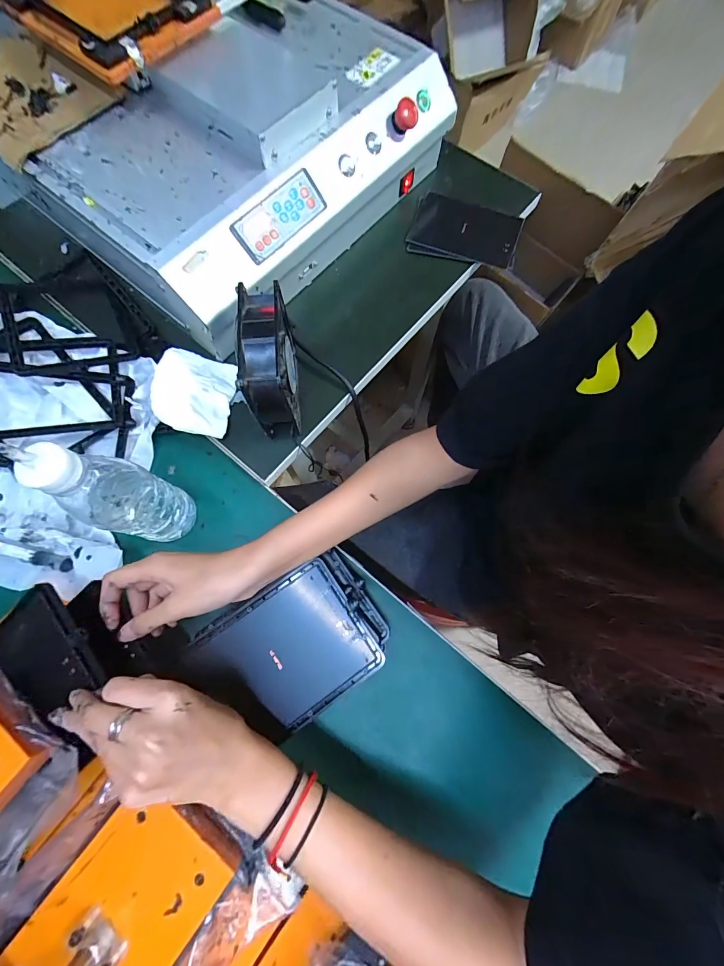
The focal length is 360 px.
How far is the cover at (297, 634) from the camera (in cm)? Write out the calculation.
Opposite edges: (204, 692), (363, 582)
Physical size ~ 18.1 cm
Size in the image = sqrt((363 - 204)**2 + (692 - 582)**2) = 193 px
Distance = focal length * physical size / size in the image = 360 * 18.1 / 193 = 33.8 cm
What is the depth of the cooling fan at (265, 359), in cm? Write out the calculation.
Opposite edges: (262, 292), (272, 437)
Physical size ~ 16.1 cm
Size in the image = sqrt((272 - 262)**2 + (437 - 292)**2) = 145 px
Distance = focal length * physical size / size in the image = 360 * 16.1 / 145 = 40.0 cm
